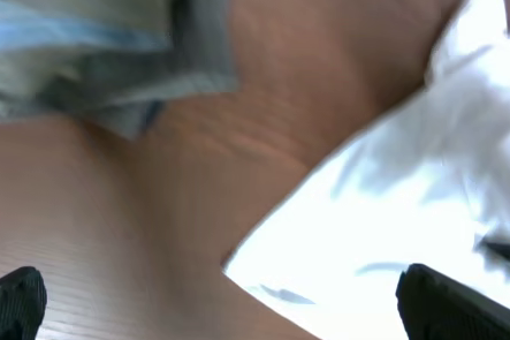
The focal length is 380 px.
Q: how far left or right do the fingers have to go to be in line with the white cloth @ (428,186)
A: Right by 22.4 centimeters
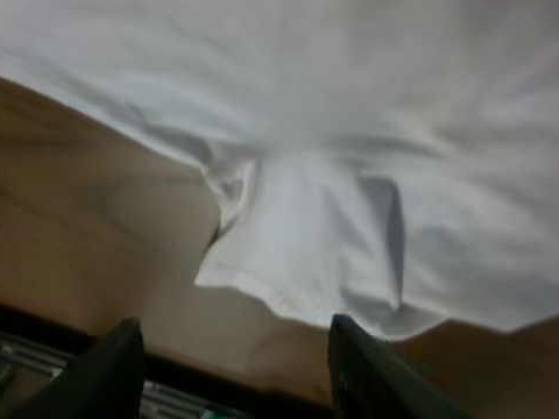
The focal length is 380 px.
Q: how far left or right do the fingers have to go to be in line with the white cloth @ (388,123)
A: Right by 7.3 centimeters
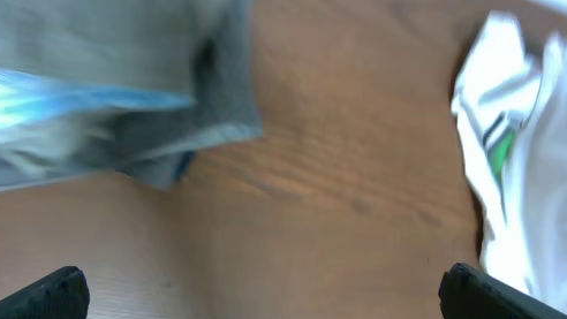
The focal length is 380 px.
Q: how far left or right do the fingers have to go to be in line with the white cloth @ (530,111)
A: Right by 29.0 centimeters
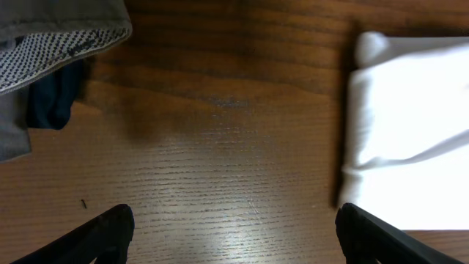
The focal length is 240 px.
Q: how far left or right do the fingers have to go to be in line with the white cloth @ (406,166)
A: Right by 14.4 centimeters
